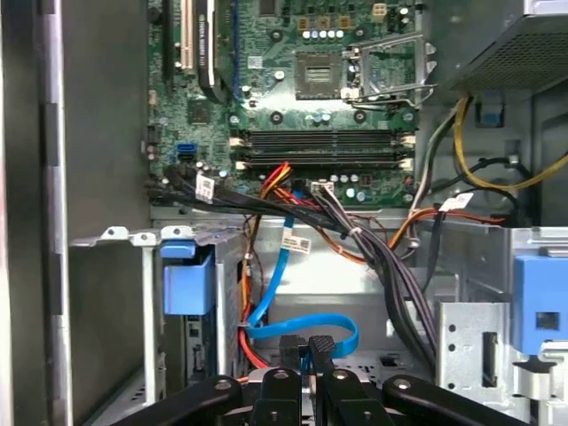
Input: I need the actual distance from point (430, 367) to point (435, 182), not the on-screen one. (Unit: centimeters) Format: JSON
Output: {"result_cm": 17.5}
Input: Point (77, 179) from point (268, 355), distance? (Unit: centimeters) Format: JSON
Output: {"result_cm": 22.8}
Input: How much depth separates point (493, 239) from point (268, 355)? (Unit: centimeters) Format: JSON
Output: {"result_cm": 14.8}
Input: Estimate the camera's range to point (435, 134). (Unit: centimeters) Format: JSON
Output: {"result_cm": 30.8}
